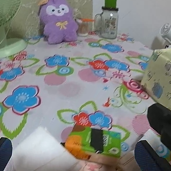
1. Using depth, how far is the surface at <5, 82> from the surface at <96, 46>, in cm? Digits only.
35.0
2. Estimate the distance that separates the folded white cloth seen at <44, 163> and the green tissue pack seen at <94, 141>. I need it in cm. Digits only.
6.9
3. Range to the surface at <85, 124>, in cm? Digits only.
25.0
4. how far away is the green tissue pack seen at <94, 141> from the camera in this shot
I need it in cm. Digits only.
18.3
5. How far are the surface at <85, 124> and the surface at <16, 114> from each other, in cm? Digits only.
13.2
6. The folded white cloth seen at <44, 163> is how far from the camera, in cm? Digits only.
15.5
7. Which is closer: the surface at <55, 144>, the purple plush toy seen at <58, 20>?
surface at <55, 144>
